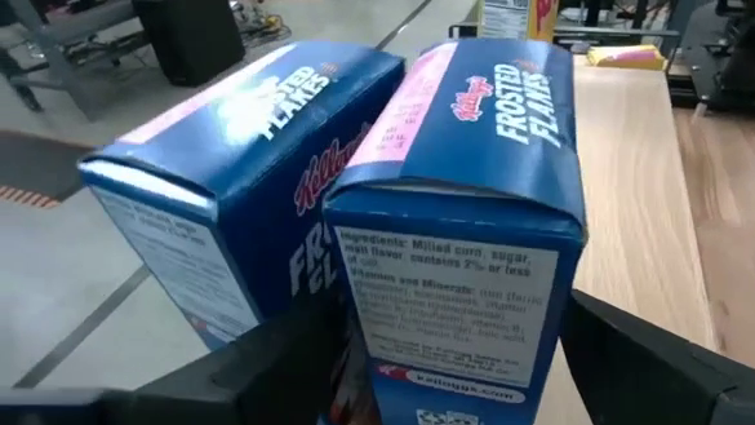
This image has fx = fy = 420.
Q1. How far away is the box seen at column 454, row 206 from the hand's fingertips (m)?
A1. 0.049 m.

